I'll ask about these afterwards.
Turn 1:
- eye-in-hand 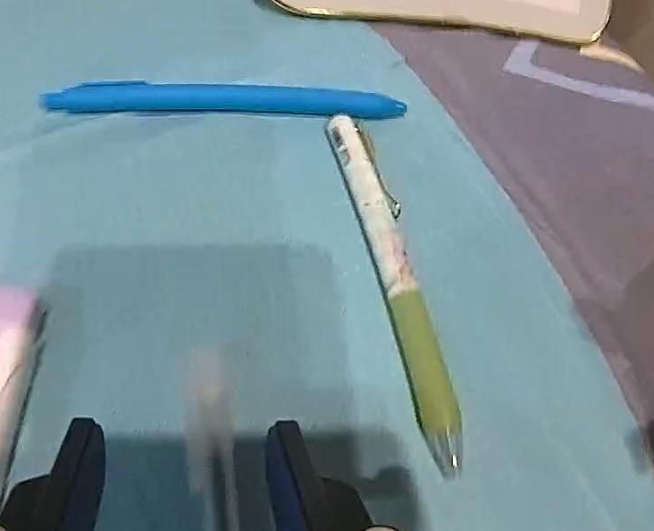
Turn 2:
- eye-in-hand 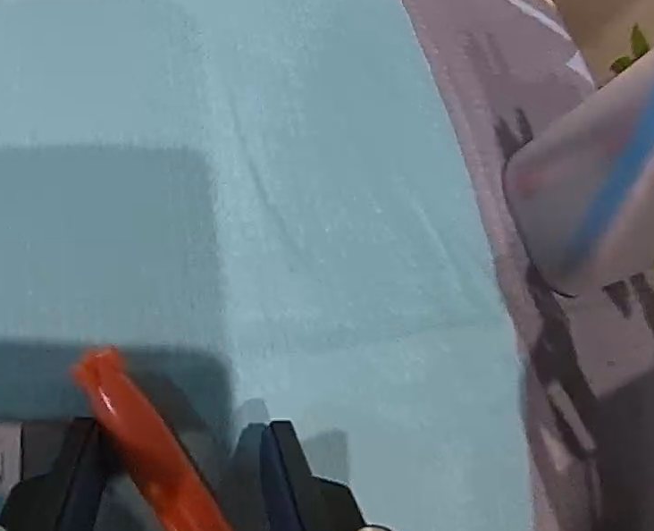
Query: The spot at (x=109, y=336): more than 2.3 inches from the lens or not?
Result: Yes
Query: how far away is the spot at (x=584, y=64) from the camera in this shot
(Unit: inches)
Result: 12.2 inches
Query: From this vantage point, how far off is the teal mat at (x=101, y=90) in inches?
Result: 5.8 inches
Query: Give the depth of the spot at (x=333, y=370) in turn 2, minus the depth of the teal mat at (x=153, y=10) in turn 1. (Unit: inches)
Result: -3.4 inches
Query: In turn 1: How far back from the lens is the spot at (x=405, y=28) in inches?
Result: 9.8 inches
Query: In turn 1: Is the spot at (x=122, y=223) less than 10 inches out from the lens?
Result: Yes
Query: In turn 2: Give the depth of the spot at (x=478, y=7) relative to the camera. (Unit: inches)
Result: 10.5 inches
